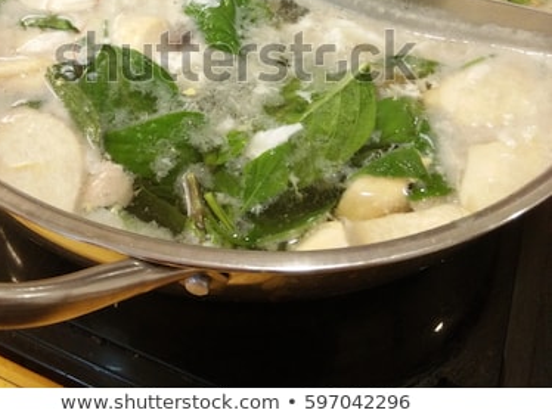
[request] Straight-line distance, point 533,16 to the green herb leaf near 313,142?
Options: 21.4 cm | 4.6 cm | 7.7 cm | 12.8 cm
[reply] 12.8 cm
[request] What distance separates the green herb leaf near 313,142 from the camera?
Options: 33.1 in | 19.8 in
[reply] 19.8 in
